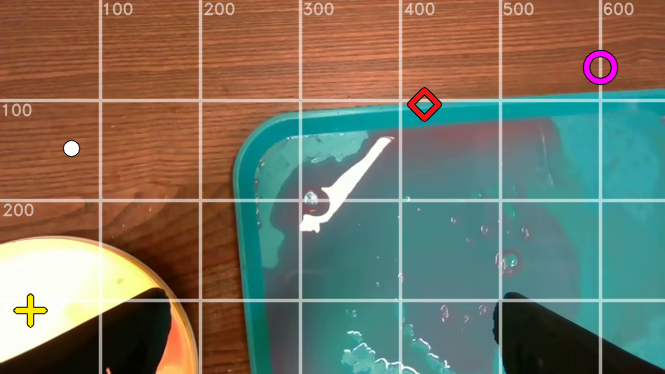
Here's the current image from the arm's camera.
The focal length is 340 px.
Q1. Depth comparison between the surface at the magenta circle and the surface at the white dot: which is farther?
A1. surface at the magenta circle

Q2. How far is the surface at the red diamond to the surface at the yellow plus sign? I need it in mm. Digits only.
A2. 315

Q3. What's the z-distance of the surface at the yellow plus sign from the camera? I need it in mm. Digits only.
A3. 223

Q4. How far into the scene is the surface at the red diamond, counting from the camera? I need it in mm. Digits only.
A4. 268

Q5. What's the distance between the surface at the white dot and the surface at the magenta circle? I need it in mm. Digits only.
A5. 445

